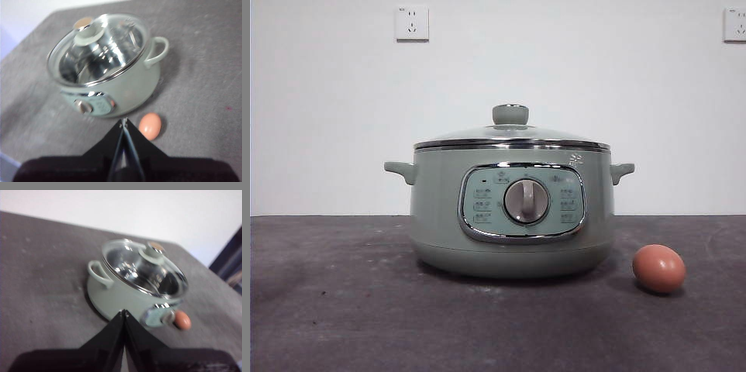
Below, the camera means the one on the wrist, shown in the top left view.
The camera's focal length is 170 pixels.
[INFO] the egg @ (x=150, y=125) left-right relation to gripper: right
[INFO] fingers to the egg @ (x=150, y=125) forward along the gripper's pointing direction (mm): 170
